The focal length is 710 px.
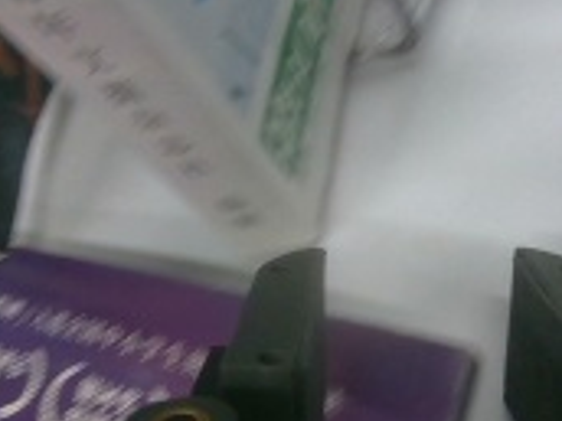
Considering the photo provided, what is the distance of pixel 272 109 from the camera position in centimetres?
11.8

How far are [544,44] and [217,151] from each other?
0.068 meters

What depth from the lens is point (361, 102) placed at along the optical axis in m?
0.149

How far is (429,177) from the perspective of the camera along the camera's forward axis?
5.20 inches

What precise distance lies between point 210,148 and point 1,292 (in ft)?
0.243

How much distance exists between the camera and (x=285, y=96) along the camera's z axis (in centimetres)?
12.3

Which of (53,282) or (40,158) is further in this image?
(40,158)

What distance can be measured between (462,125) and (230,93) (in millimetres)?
50

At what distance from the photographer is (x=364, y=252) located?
0.131m

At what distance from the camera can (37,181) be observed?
0.191 m

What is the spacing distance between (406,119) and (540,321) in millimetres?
70

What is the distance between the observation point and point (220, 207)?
4.88 inches

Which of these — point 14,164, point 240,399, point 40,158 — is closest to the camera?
point 240,399

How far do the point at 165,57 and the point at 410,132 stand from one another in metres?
0.062

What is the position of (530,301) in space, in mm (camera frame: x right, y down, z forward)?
(30, 11, 82)

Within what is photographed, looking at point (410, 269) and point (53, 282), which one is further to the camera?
point (53, 282)

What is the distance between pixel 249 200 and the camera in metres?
0.122

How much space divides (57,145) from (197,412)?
0.454ft

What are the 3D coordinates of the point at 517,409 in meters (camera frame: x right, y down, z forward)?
(0.035, 0.030, 0.101)

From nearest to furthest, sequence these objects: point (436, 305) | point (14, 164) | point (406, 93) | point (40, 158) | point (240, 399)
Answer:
point (240, 399)
point (436, 305)
point (406, 93)
point (14, 164)
point (40, 158)

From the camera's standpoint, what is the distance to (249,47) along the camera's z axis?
0.111m

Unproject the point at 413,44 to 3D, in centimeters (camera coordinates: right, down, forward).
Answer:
(2.7, -3.4, 14.5)

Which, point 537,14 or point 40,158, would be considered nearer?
point 537,14
